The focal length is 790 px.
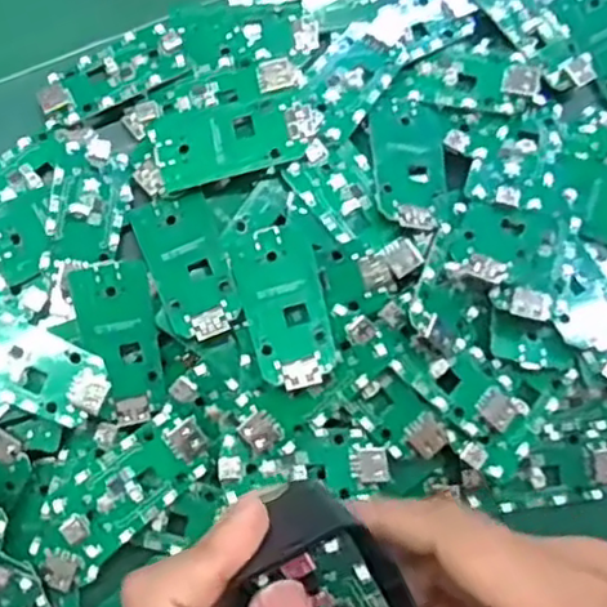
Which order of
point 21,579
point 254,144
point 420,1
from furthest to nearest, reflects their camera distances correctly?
point 420,1 → point 254,144 → point 21,579

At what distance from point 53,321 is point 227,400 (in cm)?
7.6

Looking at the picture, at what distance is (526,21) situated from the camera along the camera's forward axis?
0.358 m

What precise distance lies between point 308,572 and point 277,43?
22.0 cm

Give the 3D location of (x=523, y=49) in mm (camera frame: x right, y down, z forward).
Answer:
(92, -108, 352)

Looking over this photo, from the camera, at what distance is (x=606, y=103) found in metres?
0.368

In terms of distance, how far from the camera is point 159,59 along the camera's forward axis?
12.80 inches

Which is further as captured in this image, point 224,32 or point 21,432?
point 224,32

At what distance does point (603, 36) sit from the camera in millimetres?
362

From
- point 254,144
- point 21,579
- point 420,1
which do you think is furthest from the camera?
point 420,1

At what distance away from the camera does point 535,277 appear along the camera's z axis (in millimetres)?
328

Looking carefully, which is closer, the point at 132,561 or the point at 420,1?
the point at 132,561

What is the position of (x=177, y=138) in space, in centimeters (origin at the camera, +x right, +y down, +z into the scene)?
(-5.2, -6.8, 31.6)

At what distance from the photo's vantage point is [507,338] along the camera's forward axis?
0.330 m

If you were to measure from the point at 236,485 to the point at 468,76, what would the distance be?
0.649 feet

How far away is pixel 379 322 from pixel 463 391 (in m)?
0.042

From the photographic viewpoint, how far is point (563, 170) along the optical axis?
344mm

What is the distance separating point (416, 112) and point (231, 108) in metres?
0.080

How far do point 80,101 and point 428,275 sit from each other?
0.160m

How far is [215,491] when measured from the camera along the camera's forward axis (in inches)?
11.96

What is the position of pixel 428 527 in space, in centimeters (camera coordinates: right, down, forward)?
(3.5, 6.5, 24.0)

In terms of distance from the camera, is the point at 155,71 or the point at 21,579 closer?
the point at 21,579

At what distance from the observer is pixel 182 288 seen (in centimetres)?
30.9
